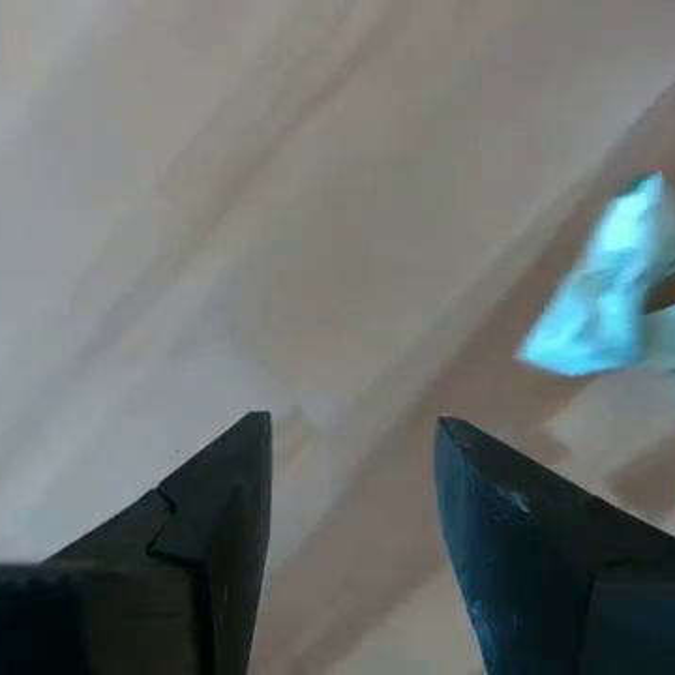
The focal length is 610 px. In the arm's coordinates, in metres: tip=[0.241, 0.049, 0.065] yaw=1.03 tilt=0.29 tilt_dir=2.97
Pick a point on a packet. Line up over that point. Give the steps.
Packet: pixel (649, 242)
Spot straight below the gripper: (368, 389)
Offset right in the image ≈ 0.074 m
Offset up in the image ≈ 0.041 m
Image right, in the arm's axes = (cos(yaw), sin(yaw)) = (cos(1.03), sin(1.03)) = (0.515, 0.857)
Image up, in the arm's axes = (-sin(yaw), cos(yaw)) = (-0.857, 0.515)
Move = offset right × image right + offset up × image up = 0.074 × (0.515, 0.857) + 0.041 × (-0.857, 0.515) = (0.003, 0.085) m
Target = tip + move = (0.241, 0.049) + (0.003, 0.085) = (0.244, 0.134) m
Length of the move = √(0.003² + 0.085²) = 0.085 m
Lined up to begin with (within 0.02 m)? 0.085 ≥ 0.02, so no
